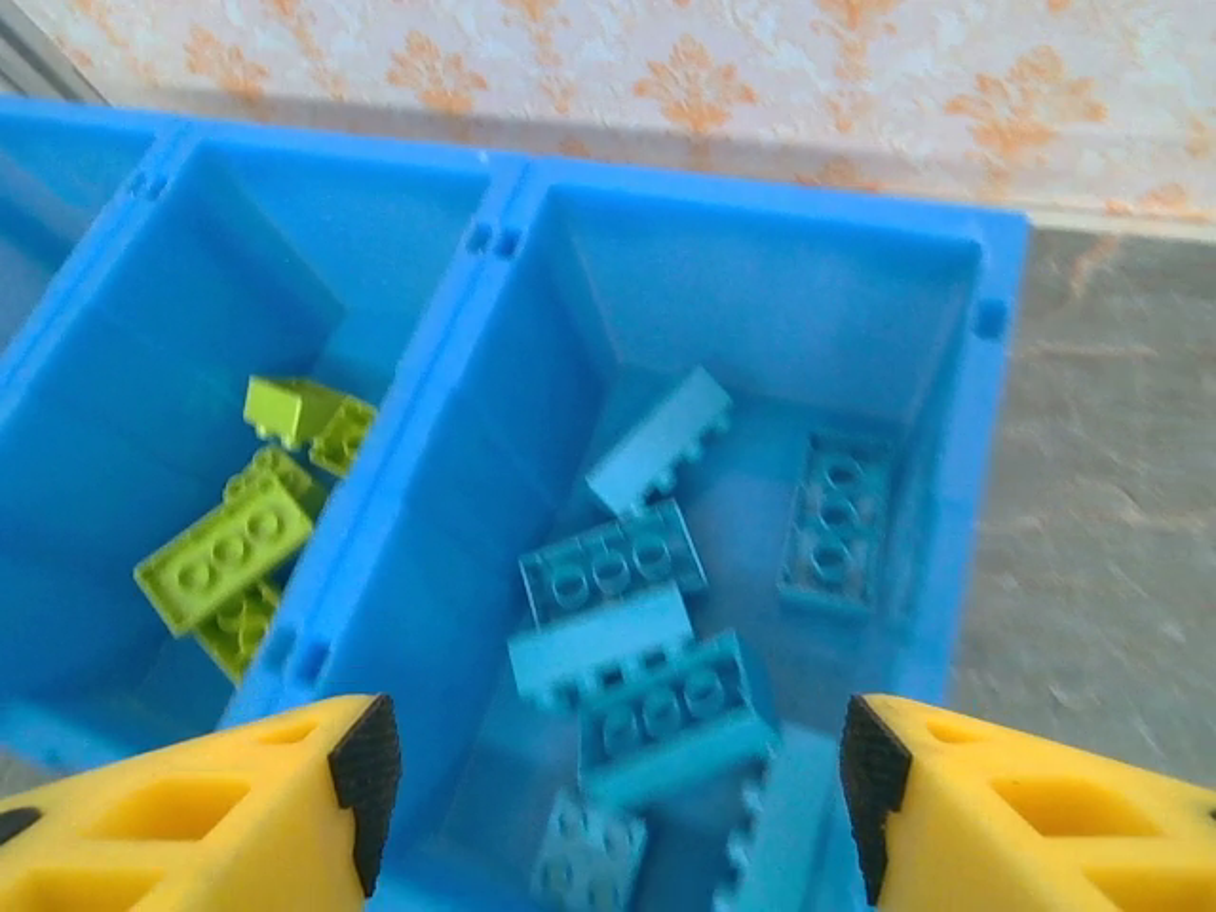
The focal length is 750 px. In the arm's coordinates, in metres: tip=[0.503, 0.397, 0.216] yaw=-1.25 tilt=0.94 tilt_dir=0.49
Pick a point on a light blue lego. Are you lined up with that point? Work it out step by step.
Light blue lego: at (639, 466)
Going straight down, the gripper lands at: (733, 787)
Error right in the picture: about -0.025 m
Error up in the picture: about 0.107 m
Picture right, in the arm's axes = (cos(yaw), sin(yaw)) = (cos(-1.25), sin(-1.25)) = (0.315, -0.949)
Picture up, in the arm's axes = (-sin(yaw), cos(yaw)) = (0.949, 0.315)
Move = error right * picture right + error up * picture up = -0.025 * (0.315, -0.949) + 0.107 * (0.949, 0.315) = (0.094, 0.057) m
New position = tip + move = (0.503, 0.397) + (0.094, 0.057) = (0.597, 0.454) m
Length of the move = sqrt(0.094^2 + 0.057^2) = 0.110 m
Lined up (within 0.02 m)? 0.110 >= 0.02, so no
